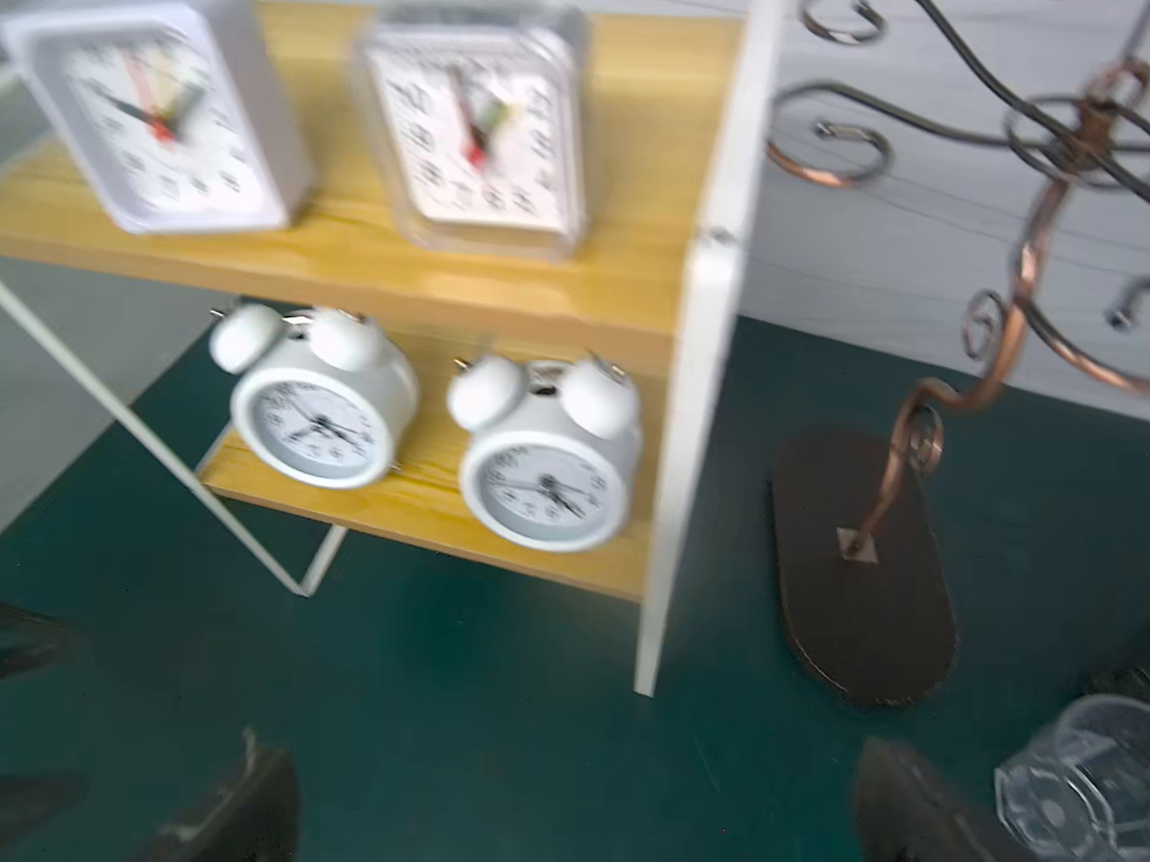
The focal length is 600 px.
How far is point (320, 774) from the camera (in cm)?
42.1
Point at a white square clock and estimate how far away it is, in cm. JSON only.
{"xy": [143, 63], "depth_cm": 16.9}
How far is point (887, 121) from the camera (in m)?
0.462
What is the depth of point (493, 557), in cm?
32.4
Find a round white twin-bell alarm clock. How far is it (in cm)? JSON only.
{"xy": [327, 390], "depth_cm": 29.7}
